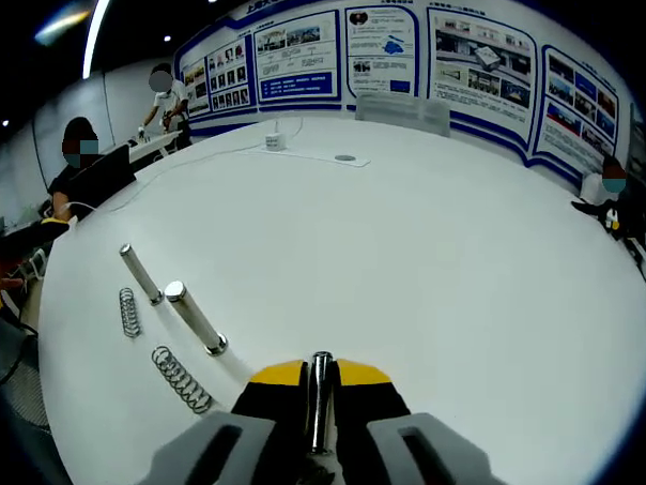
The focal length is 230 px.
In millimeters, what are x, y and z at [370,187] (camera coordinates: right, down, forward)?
(66, -76, 303)

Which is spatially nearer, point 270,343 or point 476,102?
point 270,343

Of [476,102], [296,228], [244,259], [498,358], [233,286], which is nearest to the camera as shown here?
[498,358]

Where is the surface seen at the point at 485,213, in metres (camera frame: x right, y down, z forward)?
(0.226, -0.044, 0.254)

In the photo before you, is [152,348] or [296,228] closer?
[152,348]

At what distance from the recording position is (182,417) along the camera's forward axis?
83 millimetres

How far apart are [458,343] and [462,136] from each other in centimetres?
202.8

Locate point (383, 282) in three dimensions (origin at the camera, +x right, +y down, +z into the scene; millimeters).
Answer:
(47, 30, 168)

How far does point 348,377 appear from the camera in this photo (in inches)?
3.36

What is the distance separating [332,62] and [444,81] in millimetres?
1077

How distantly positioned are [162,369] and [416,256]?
0.721 ft

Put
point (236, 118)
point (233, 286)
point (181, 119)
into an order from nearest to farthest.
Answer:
point (233, 286)
point (181, 119)
point (236, 118)

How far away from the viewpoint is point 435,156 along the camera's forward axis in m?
0.458

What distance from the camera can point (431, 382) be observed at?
0.102 m

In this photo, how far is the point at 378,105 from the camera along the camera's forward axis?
0.859 m

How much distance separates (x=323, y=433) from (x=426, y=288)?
12.7cm

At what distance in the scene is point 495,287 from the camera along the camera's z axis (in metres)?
0.155

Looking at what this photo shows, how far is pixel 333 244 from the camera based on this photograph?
20.5 centimetres

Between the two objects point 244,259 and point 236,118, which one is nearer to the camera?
point 244,259

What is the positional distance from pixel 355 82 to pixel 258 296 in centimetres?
224.8

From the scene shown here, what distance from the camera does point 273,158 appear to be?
0.427 m

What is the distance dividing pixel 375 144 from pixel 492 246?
412mm

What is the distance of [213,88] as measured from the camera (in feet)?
8.608
